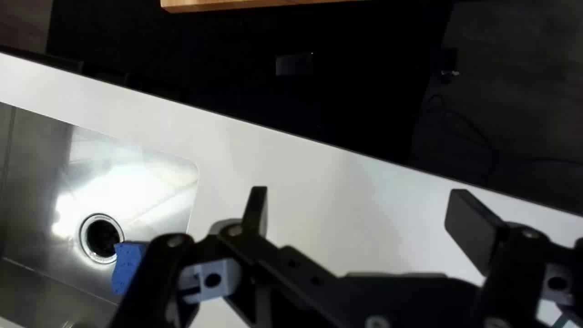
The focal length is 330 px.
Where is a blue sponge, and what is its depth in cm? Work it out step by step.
Location: (126, 267)
Edges: (116, 293), (131, 241)
Size in pixels = √((131 − 116)² + (293 − 241)²) = 54 px
True size ≈ 12.5 cm
Distance from the camera = focal length × true size ÷ size in pixels = 330 × 12.5 ÷ 54 = 76.4 cm
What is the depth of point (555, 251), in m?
0.112
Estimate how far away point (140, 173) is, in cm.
73.0
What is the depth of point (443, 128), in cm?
135.0
